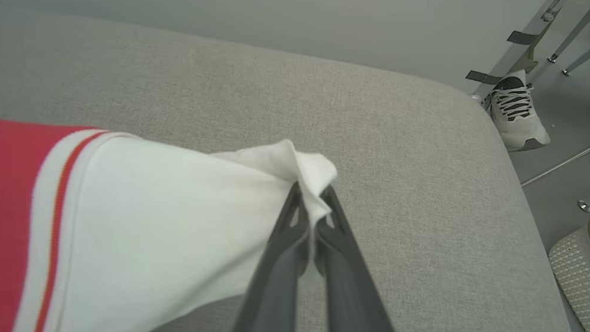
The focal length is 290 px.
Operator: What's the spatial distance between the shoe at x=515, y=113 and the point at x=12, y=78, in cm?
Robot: Roughly 95.3cm.
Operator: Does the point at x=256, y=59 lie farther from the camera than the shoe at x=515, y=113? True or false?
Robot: False.
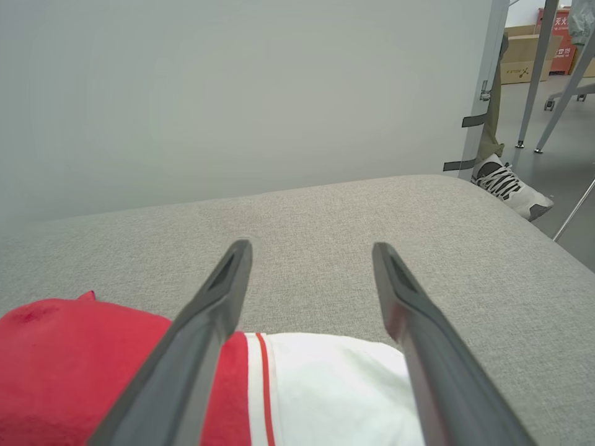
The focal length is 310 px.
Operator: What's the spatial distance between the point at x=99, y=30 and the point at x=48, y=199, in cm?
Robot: Roughly 41.0cm.
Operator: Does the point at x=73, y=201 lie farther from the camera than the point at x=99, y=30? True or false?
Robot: True.
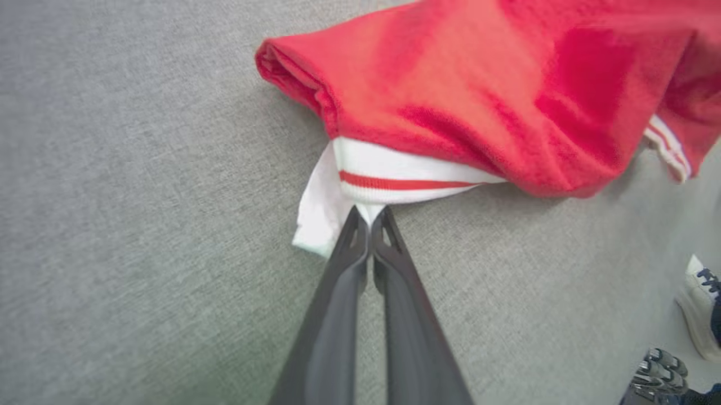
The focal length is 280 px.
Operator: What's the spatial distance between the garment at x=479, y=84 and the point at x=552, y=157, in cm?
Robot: Roughly 4.4cm.
